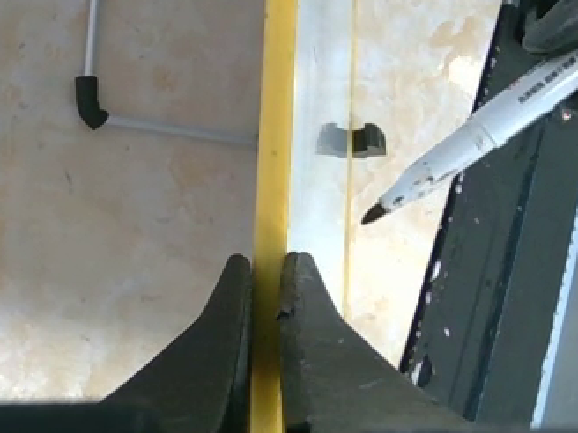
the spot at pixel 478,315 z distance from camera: 51 cm
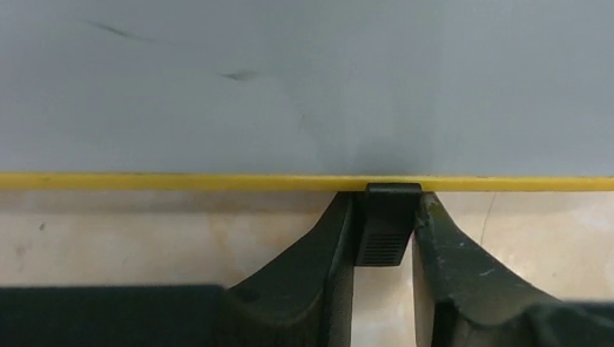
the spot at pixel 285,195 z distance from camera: 16 cm
